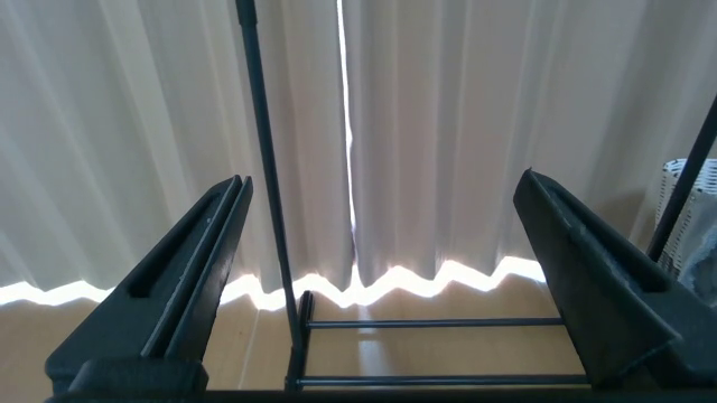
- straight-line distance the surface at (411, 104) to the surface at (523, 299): 641 mm
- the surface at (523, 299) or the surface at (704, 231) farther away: the surface at (523, 299)
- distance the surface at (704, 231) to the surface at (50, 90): 1349 mm
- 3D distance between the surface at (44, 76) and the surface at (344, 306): 937 mm
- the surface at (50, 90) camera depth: 873 mm
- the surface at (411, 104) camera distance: 853 mm
